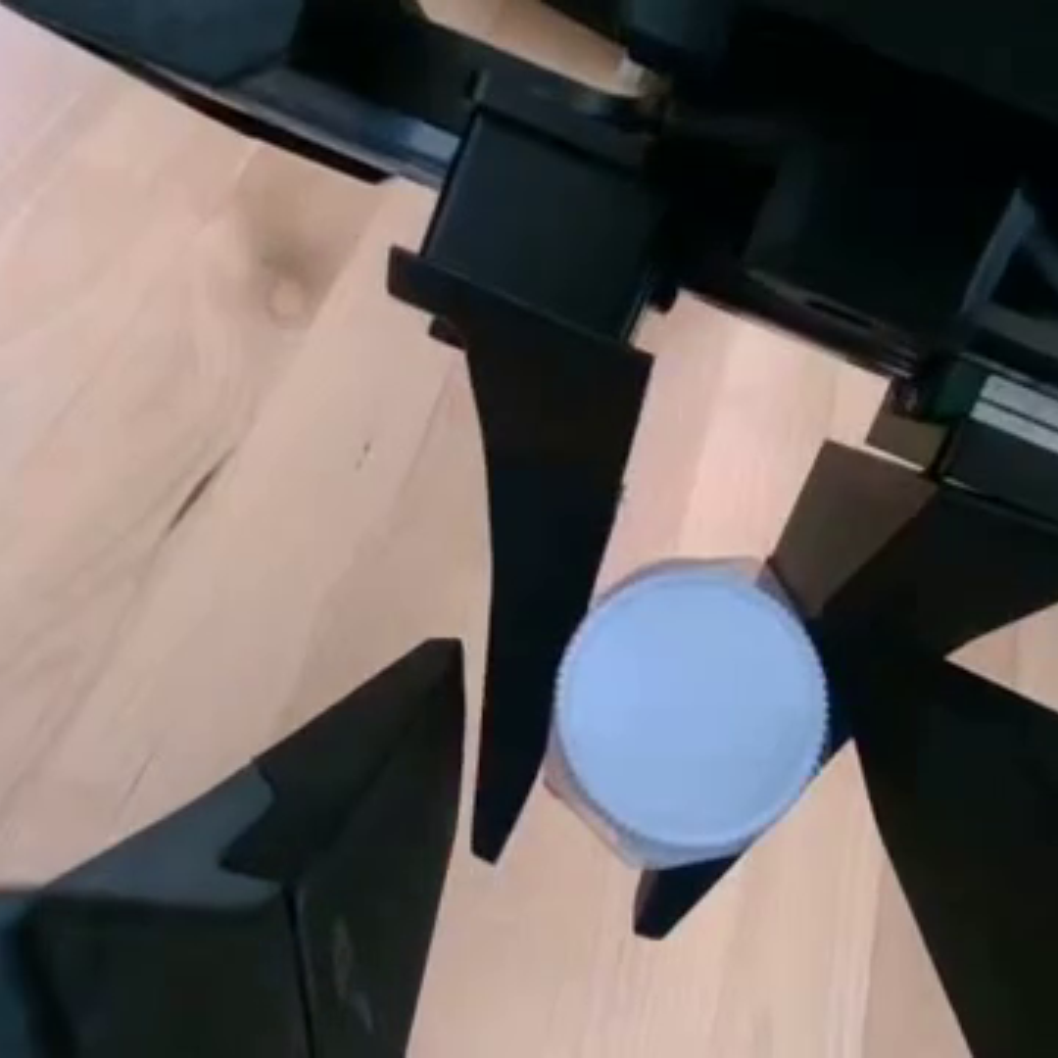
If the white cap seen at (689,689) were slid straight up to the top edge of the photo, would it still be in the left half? No.
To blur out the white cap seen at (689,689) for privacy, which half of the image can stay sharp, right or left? Left.
